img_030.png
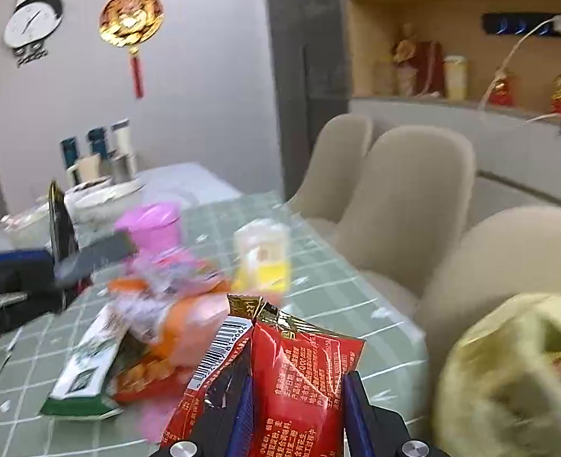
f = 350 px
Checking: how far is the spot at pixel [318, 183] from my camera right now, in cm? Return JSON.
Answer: {"value_cm": 147.0}
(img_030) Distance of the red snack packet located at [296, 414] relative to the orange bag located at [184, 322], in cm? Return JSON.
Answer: {"value_cm": 16.3}
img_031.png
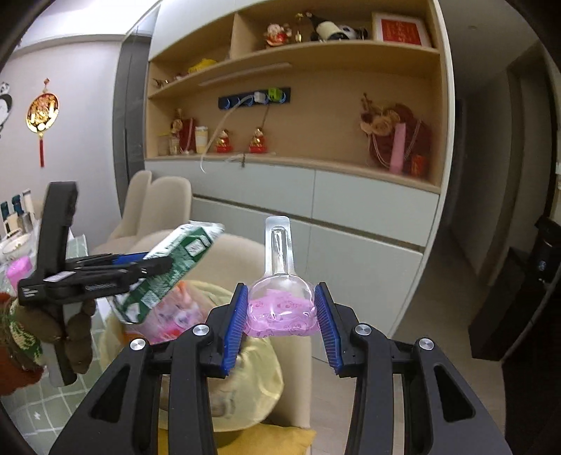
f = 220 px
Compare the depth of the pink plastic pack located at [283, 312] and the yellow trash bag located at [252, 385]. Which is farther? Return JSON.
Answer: {"value": "yellow trash bag"}
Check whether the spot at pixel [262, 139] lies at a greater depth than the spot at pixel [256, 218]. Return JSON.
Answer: {"value": true}
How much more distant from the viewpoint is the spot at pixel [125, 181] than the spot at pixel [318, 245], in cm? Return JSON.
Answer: {"value_cm": 78.1}
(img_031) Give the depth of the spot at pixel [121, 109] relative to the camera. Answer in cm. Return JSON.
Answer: {"value_cm": 129.3}
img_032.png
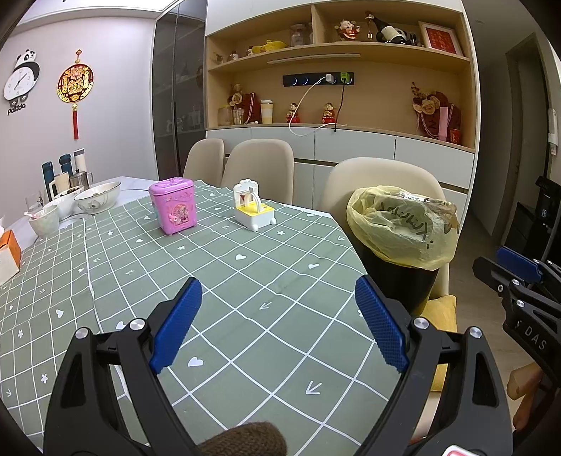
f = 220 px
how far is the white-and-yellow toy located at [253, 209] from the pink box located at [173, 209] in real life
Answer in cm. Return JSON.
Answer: {"value_cm": 15.2}
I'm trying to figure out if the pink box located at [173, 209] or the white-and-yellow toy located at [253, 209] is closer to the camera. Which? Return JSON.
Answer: {"value": "pink box"}
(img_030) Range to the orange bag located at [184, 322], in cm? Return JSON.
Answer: {"value_cm": 24.4}
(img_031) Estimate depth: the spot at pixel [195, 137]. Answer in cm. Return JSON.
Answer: {"value_cm": 123.1}
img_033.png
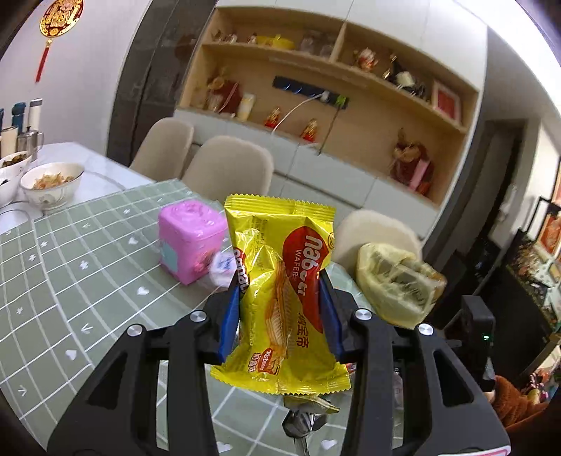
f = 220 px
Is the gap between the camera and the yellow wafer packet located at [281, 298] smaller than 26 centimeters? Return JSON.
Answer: {"value": true}
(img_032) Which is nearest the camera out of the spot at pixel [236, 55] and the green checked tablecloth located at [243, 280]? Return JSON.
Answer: {"value": "green checked tablecloth located at [243, 280]"}
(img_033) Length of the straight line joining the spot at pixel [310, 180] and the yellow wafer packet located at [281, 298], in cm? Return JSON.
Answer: {"value_cm": 100.9}
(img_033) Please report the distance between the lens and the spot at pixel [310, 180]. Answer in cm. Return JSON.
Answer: {"value_cm": 107.0}
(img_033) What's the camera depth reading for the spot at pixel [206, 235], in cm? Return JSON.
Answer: {"value_cm": 24.4}
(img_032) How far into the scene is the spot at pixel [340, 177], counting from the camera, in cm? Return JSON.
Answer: {"value_cm": 50.7}
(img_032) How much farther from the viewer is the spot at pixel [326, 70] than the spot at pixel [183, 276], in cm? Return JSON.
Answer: {"value_cm": 81.5}
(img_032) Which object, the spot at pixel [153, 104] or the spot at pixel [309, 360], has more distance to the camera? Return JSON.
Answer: {"value": "spot at pixel [153, 104]"}
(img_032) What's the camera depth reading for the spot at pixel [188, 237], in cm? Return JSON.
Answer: {"value_cm": 37.2}
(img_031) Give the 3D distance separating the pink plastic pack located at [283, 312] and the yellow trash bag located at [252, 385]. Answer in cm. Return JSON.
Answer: {"value_cm": 16.7}
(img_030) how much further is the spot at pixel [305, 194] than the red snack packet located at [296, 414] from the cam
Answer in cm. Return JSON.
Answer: {"value_cm": 144.8}
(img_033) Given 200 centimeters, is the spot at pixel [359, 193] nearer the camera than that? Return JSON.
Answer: {"value": true}
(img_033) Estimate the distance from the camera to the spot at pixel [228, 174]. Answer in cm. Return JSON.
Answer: {"value_cm": 93.8}
